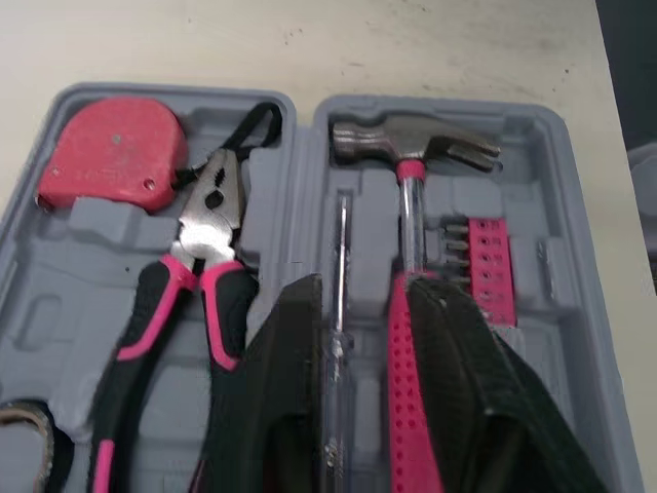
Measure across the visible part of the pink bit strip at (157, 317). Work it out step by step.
Real size ≈ 3.7 cm
Endpoints: (140, 356), (181, 264)
Apparent size = √((181 - 140)² + (356 - 264)²) = 101 px
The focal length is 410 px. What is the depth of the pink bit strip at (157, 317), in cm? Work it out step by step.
Distance = focal length · real size / apparent size = 410 · 3.7 / 101 = 15.0 cm
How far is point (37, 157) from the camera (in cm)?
18.2
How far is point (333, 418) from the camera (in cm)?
14.4
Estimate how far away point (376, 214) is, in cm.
17.2
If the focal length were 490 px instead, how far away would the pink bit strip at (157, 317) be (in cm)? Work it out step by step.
Distance = focal length · real size / apparent size = 490 · 3.7 / 101 = 18.0 cm
